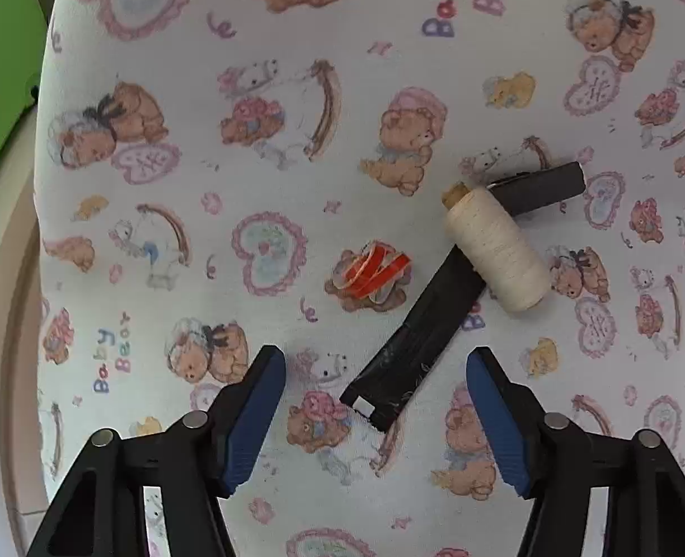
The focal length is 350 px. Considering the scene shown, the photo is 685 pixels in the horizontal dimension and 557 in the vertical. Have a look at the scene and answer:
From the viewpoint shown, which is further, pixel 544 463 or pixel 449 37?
pixel 449 37

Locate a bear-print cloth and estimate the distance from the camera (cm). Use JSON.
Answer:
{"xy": [322, 169], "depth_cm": 13.1}

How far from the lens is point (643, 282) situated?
12.9 centimetres

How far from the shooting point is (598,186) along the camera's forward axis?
0.430ft

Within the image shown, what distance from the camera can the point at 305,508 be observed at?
108 millimetres

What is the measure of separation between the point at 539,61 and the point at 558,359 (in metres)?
0.116

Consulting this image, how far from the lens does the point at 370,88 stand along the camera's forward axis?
0.335 ft

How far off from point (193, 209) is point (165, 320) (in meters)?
0.049

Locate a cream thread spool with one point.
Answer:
[501,247]

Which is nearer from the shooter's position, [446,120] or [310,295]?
[446,120]

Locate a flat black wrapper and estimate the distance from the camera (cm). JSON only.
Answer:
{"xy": [417, 337], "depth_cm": 12.1}

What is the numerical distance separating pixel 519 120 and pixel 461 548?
0.166 meters

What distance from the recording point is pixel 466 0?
7.0 cm

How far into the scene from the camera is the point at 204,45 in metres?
0.071

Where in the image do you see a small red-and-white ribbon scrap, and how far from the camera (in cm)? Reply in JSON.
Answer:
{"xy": [375, 272], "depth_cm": 11.7}

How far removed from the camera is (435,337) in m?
0.122

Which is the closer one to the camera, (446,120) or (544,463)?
(544,463)

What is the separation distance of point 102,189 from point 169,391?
0.083 meters

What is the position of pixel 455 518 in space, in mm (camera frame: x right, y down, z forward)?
(40, 92, 103)

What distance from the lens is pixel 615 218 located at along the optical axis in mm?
140

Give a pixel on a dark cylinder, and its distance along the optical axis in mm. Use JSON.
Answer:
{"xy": [546, 186], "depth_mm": 122}

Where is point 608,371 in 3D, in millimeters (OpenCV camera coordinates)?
(118, 44, 116)
